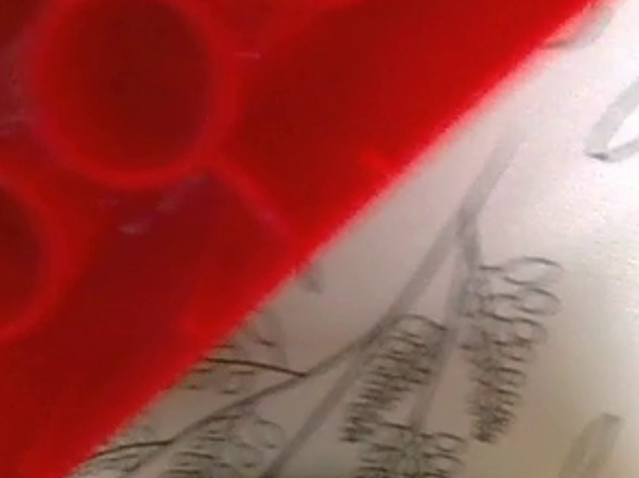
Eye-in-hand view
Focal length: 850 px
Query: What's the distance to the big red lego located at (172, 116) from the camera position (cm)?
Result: approximately 5.4 cm
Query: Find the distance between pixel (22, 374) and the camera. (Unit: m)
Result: approximately 0.059 m
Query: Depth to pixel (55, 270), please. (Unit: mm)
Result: approximately 56 mm
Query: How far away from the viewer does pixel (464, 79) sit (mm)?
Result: approximately 52 mm
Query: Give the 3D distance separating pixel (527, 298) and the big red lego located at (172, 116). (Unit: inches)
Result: approximately 1.6 in
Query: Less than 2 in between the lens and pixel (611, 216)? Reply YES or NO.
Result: NO
